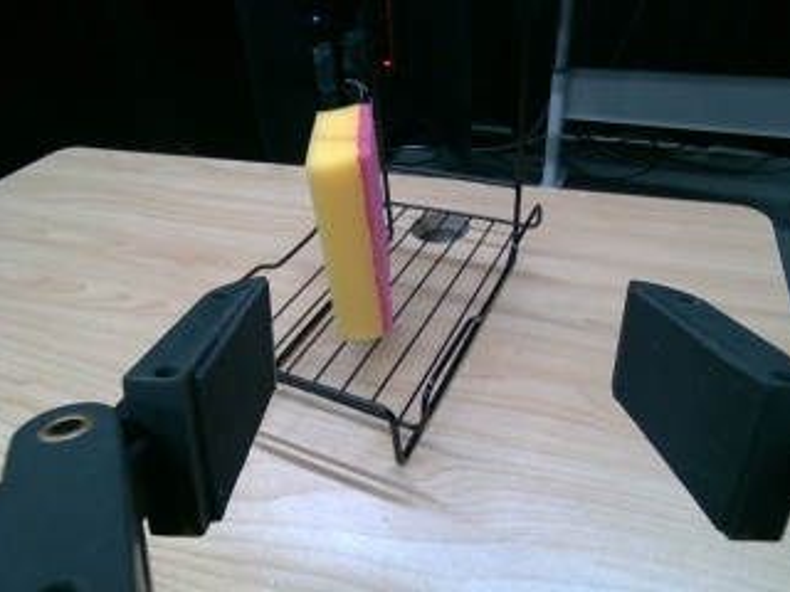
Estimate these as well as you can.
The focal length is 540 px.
Q: What's the depth to the sponge? Tell me briefly.
A: 23.8 centimetres from the camera.
Q: How far should the jaws open to grab the sponge? Answer in a sentence.
A: My estimate is 3.2 centimetres.
Q: What is the longest measurement of the sponge? Answer in a sentence.
A: I make the sponge about 12.3 centimetres.
